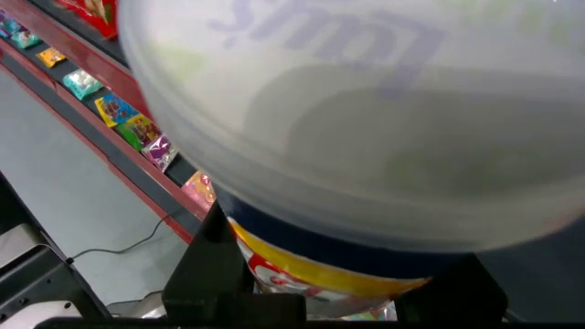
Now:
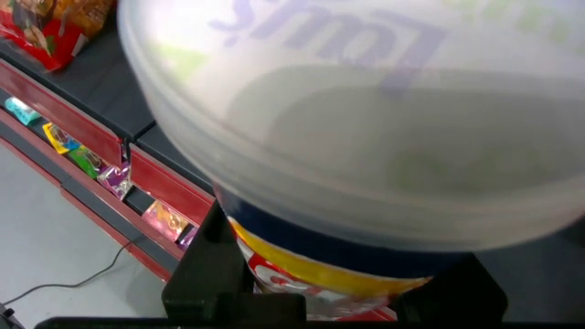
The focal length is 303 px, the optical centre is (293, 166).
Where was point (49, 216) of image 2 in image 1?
[98, 187]
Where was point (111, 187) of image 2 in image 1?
[154, 160]
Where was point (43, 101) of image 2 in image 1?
[101, 71]
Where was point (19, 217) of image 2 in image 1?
[72, 186]
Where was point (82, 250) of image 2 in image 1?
[126, 221]
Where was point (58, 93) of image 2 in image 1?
[114, 59]
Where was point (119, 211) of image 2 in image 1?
[161, 184]
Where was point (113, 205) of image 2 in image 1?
[156, 177]
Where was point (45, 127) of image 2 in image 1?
[96, 102]
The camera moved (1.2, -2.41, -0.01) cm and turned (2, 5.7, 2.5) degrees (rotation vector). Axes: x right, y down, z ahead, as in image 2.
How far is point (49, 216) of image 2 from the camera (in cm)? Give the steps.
Match in image 1: (98, 187)
Lens distortion: small
Corrected for the turn = (98, 187) rotated by (-2, -5.7, -2.5) degrees = (53, 209)
Parallax in y = 209 - 216 = -7 px, too small to triangulate
Depth by eye ≈ 118.5 cm
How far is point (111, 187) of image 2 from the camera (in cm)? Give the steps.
Match in image 1: (154, 160)
Lens distortion: small
Corrected for the turn = (154, 160) rotated by (-2, -5.7, -2.5) degrees = (116, 178)
Parallax in y = 178 - 187 = -9 px, too small to triangulate
Depth by eye ≈ 73.9 cm
